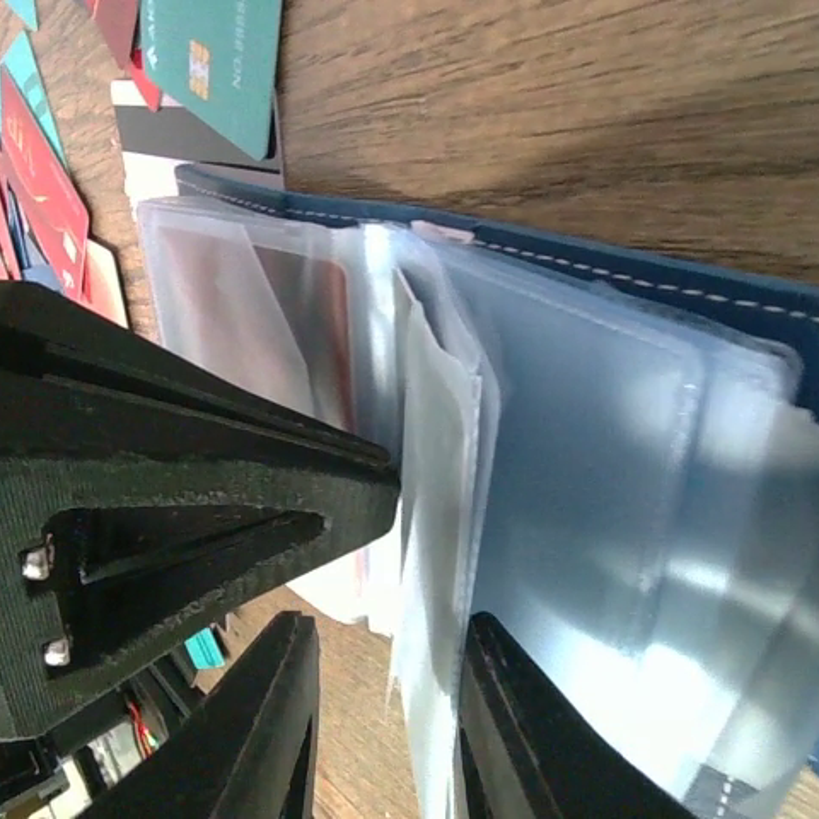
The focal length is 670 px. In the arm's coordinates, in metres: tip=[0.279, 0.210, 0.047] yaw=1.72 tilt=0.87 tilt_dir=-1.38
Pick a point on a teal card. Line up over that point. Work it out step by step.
Teal card: at (209, 52)
Where the gripper would land: (444, 611)
Offset right in the picture ≈ -0.093 m
Offset up in the picture ≈ 0.079 m
Picture right, in the arm's axes = (cos(yaw), sin(yaw)) = (cos(1.72), sin(1.72)) = (-0.149, 0.989)
Picture up, in the arm's axes = (-sin(yaw), cos(yaw)) = (-0.989, -0.149)
Move = offset right × picture right + offset up × picture up = -0.093 × (-0.149, 0.989) + 0.079 × (-0.989, -0.149) = (-0.064, -0.104) m
New position = tip + move = (0.279, 0.210) + (-0.064, -0.104) = (0.215, 0.106) m
Length of the move = √((-0.064)² + (-0.104)²) = 0.122 m
Lined up to begin with (within 0.02 m)? 0.122 ≥ 0.02, so no
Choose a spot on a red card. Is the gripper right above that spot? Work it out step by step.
Red card: at (57, 214)
Where the gripper would land: (444, 611)
Offset right in the picture ≈ -0.231 m
Offset up in the picture ≈ 0.026 m
Picture right, in the arm's axes = (cos(yaw), sin(yaw)) = (cos(1.72), sin(1.72)) = (-0.149, 0.989)
Picture up, in the arm's axes = (-sin(yaw), cos(yaw)) = (-0.989, -0.149)
Move = offset right × picture right + offset up × picture up = -0.231 × (-0.149, 0.989) + 0.026 × (-0.989, -0.149) = (0.009, -0.232) m
New position = tip + move = (0.279, 0.210) + (0.009, -0.232) = (0.288, -0.022) m
Length of the move = √(0.009² + (-0.232)²) = 0.232 m
Lined up (within 0.02 m)? 0.232 ≥ 0.02, so no
